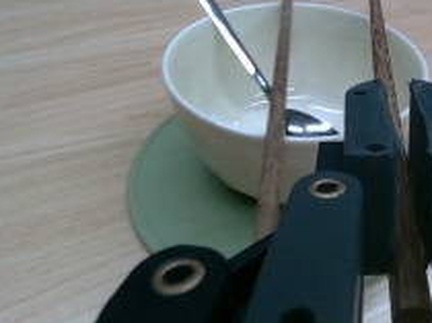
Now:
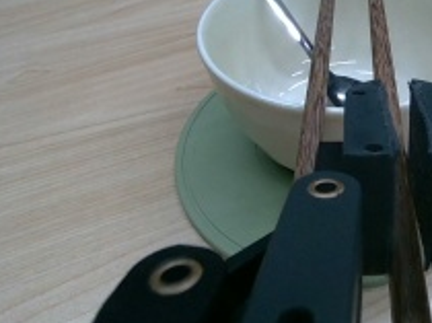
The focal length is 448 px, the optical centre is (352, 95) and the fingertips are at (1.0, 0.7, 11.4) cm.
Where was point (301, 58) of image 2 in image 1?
[254, 92]
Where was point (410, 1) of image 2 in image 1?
[353, 45]
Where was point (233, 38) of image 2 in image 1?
[193, 69]
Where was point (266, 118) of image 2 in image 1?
[226, 144]
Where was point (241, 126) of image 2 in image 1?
[198, 152]
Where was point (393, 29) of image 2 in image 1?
[341, 71]
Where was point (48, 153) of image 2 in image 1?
out of view
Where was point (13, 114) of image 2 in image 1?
out of view
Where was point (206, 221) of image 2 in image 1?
[160, 243]
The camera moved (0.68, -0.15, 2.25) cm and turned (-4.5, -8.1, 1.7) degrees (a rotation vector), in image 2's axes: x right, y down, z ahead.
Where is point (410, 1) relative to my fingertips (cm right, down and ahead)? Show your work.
In image 1: (353, 45)
Lens distortion: small
With the camera's turn undone = (353, 45) rotated by (4.5, 8.1, -1.7) degrees = (415, 7)
Disparity in y = 7 − 1 = 6 px, too small to triangulate
Depth ≈ 22.5 cm
Right of the camera = (x − centre x) × depth / focal length = (410 − 352) × 22.5 / 448 = 2.9 cm
Down from the camera = (y − centre y) × depth / focal length = (1 − 95) × 22.5 / 448 = -4.7 cm
Offset = (right, down, depth) − fingertips = (2.9, -4.7, 22.5) − (1.0, 0.7, 11.4) = (1.9, -5.4, 11.1) cm
Is that point where the fingertips would close? no
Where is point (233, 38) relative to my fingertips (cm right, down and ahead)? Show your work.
In image 1: (193, 69)
Lens distortion: small
With the camera's turn undone = (193, 69) rotated by (4.5, 8.1, -1.7) degrees = (259, 39)
Disparity in x = 259 − 233 = 26 px
Pixels from centre = 259 − 352 = -93 px
Depth = (focal length × move right − pixels from centre × move ahead) / disparity = (448 × 0.68 − (-93) × 2.25) / 26 = (304.64 − (-209.25)) / 26 = 513.89 / 26 = 19.8 cm
Right of the camera = (x − centre x) × depth / focal length = (233 − 352) × 19.8 / 448 = -5.3 cm
Down from the camera = (y − centre y) × depth / focal length = (38 − 95) × 19.8 / 448 = -2.5 cm
Offset = (right, down, depth) − fingertips = (-5.3, -2.5, 19.8) − (1.0, 0.7, 11.4) = (-6.3, -3.2, 8.4) cm
Is that point where the fingertips would close? no
